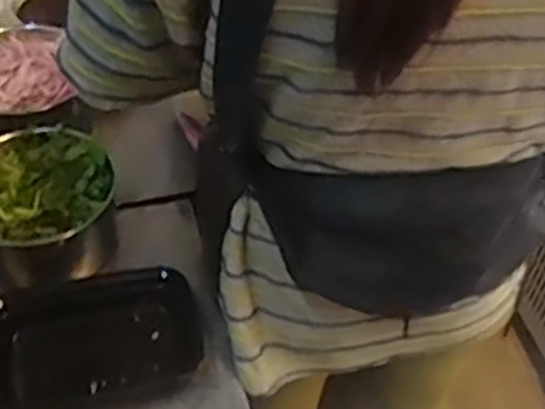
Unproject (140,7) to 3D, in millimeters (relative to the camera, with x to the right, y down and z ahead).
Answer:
(-94, -140, 550)

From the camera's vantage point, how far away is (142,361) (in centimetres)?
77.1

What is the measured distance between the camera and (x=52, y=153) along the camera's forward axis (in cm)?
83.7

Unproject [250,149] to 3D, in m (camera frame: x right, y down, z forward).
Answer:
(-0.018, -0.046, 0.646)

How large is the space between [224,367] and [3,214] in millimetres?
273

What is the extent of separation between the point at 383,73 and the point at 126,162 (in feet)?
1.71

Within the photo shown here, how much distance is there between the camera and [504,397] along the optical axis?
1582 millimetres

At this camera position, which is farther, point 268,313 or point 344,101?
point 268,313

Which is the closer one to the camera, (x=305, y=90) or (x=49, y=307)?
(x=305, y=90)

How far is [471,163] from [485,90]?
0.267ft

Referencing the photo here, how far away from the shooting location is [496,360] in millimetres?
1623

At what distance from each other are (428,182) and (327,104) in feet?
0.39

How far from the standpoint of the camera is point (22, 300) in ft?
2.52

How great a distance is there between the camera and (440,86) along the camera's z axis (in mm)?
529

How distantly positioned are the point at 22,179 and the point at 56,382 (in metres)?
0.21

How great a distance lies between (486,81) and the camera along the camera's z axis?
53.0 cm

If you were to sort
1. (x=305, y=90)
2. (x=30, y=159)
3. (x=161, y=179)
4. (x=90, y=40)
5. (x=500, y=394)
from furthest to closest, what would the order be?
1. (x=500, y=394)
2. (x=161, y=179)
3. (x=30, y=159)
4. (x=90, y=40)
5. (x=305, y=90)

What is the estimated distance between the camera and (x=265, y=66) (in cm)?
53.8

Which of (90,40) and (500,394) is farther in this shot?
(500,394)

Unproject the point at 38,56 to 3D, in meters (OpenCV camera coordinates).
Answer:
(-0.287, -0.182, 0.952)

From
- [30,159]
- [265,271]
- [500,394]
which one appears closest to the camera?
[265,271]

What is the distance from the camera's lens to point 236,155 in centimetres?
67.4

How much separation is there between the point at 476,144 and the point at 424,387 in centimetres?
50.9
